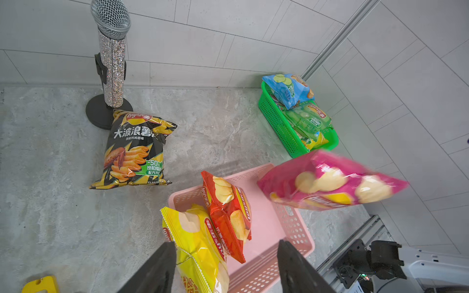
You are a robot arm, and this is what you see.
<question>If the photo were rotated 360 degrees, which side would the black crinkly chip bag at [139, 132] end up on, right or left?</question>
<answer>Left</answer>
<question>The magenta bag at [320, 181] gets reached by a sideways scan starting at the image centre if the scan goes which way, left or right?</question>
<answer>Right</answer>
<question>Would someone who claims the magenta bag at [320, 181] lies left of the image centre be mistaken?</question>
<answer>Yes</answer>
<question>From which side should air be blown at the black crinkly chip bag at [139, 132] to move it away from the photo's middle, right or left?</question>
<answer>Right</answer>
